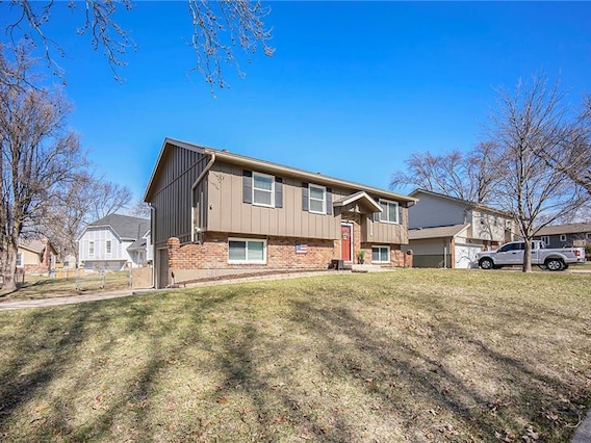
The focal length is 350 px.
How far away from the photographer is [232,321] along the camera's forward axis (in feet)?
20.9

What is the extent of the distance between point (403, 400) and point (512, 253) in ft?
72.1

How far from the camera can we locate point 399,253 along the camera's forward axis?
2075cm

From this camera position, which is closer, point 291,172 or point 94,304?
point 94,304

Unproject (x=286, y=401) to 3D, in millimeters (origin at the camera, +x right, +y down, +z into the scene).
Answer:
(-98, 1978, 3838)

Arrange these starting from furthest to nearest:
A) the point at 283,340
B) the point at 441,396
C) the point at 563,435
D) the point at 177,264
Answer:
the point at 177,264 → the point at 283,340 → the point at 441,396 → the point at 563,435

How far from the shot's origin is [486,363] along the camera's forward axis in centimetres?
496

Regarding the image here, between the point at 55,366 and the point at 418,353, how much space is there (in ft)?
16.5

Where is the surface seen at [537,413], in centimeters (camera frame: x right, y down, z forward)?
(260, 207, 376)

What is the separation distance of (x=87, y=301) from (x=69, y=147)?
13.3 meters

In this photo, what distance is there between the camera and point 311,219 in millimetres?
15863

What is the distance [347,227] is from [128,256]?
31.1 meters

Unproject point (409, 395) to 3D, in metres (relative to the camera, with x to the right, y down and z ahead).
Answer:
(1.32, 2.02, 4.05)

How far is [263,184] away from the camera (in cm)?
1440

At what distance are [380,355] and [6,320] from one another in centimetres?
668

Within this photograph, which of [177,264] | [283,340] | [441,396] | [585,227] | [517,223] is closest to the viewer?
[441,396]

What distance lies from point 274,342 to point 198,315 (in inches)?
78.9

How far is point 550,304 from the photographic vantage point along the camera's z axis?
335 inches

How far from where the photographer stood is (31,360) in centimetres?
473

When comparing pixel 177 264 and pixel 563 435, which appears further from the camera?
pixel 177 264

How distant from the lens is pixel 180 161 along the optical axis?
16.2 meters

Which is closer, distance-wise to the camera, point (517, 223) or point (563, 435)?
point (563, 435)

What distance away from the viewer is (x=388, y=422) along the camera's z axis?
139 inches
